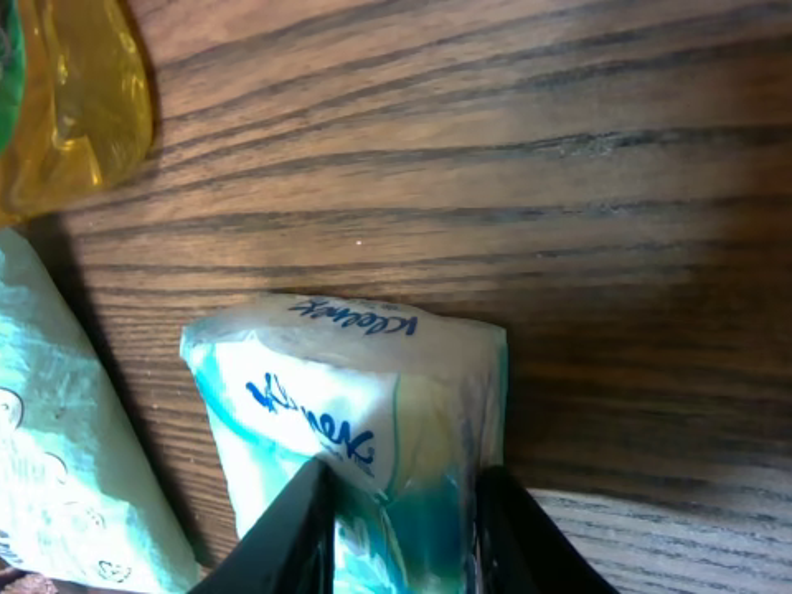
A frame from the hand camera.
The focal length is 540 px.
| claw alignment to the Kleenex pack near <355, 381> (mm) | left: 10 / up: 24 |
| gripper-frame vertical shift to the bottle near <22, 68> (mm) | up: 69 |
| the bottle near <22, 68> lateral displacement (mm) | left: 64 |
